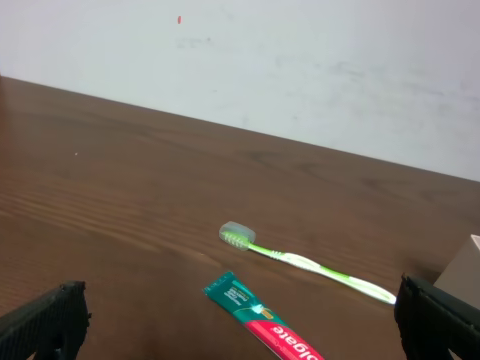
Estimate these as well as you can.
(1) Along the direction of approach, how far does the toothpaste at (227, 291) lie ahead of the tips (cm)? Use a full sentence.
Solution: Counting only the direction the gripper points, the toothpaste is ahead of the jaw tips by 14.6cm.
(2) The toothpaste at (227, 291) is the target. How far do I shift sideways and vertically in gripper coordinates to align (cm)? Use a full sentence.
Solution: Aligning the claw with the toothpaste at (227, 291) in the gripper's own frame takes 0.6cm left and 14.5cm down.
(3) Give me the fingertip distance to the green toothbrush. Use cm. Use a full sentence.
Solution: Measured at the fingertips, my distance to the green toothbrush is 26.1cm.
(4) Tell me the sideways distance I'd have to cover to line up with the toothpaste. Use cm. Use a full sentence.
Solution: For the fingers to line up with the toothpaste, the hand should shift 0.6cm left.
